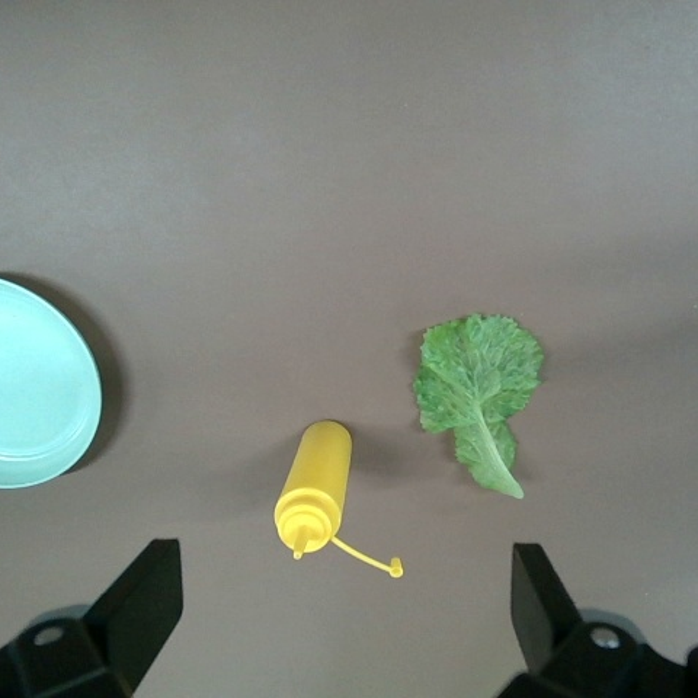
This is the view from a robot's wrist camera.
Question: A gripper sweeps horizontally across the image from the left edge to the right edge. Which does it pass first, the lettuce or the yellow bottle @ (317, 486)?
Answer: The yellow bottle

Question: Pushing the lettuce over toward the yellow bottle @ (317, 486): right or left, camera view?
Answer: Left

